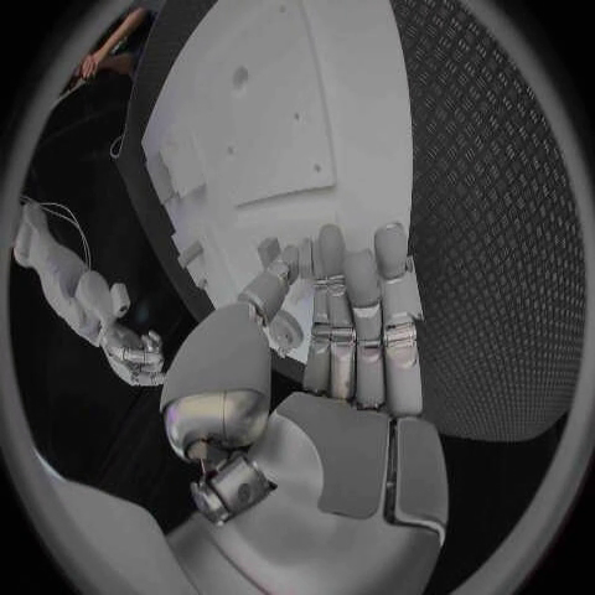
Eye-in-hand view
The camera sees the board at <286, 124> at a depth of 7.7cm.
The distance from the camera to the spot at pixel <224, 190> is 13.3cm.
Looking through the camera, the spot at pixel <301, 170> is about 9.0cm away.
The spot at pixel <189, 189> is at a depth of 14.1cm.
